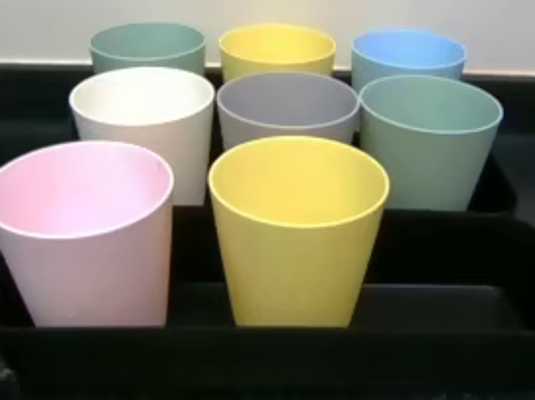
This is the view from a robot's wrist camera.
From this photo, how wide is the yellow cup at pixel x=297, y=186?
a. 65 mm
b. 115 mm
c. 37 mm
a

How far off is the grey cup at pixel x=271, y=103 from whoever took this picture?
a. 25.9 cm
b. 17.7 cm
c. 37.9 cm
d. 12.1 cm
c

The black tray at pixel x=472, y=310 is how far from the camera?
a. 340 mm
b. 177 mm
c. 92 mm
a

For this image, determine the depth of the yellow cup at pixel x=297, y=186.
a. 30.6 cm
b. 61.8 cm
a

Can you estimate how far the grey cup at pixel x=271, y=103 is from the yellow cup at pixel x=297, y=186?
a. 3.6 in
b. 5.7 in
a

